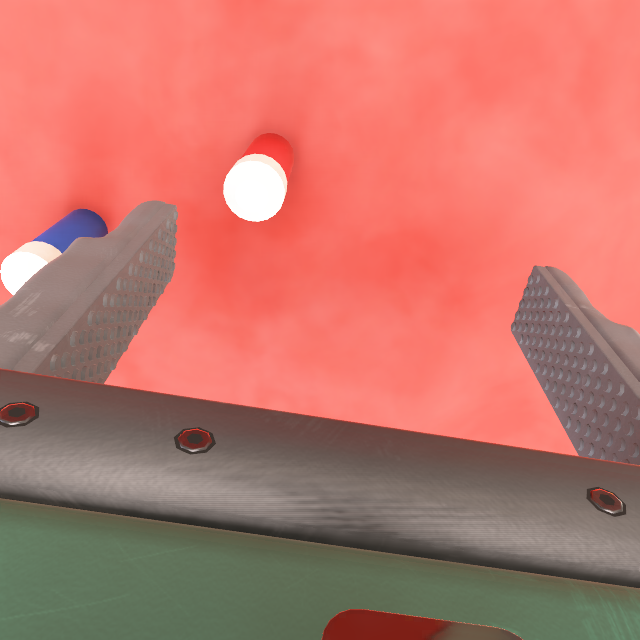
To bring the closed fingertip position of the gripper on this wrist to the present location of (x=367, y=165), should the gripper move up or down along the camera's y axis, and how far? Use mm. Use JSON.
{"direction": "up", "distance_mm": 44}

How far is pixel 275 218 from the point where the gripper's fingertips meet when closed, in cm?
6.3

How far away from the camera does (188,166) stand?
227 millimetres

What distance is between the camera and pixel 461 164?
224 millimetres

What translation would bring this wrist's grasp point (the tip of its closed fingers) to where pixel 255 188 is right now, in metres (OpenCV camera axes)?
(-0.029, -0.024, -0.010)

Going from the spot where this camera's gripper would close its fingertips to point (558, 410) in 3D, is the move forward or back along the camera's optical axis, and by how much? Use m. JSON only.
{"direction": "back", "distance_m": 0.034}

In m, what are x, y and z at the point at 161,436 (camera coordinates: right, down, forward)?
(-0.019, 0.014, 0.068)

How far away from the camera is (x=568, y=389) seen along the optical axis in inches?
5.74

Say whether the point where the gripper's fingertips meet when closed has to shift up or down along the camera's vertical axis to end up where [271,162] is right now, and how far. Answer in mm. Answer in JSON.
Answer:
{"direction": "up", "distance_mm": 33}

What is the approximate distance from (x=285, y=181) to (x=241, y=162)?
0.016 metres

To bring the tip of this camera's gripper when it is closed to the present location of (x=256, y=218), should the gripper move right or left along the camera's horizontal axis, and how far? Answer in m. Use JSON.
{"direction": "left", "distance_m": 0.030}

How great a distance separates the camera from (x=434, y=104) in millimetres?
214

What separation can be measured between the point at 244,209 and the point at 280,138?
52 mm

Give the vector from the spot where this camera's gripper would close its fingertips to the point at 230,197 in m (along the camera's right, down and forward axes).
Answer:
(-0.037, -0.022, -0.006)

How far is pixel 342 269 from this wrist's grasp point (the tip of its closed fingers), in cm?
6.1

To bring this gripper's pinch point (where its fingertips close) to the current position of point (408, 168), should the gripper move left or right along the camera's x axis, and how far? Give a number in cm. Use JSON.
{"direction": "right", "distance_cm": 2.4}

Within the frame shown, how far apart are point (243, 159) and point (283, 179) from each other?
14 mm

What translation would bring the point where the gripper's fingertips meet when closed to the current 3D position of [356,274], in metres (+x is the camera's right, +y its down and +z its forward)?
(0.006, -0.003, 0.061)

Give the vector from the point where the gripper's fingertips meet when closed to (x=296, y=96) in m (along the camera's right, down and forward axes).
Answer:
(-0.018, -0.066, 0.029)

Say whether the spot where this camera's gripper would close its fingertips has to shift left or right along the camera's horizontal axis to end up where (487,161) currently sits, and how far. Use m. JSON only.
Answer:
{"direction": "right", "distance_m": 0.054}
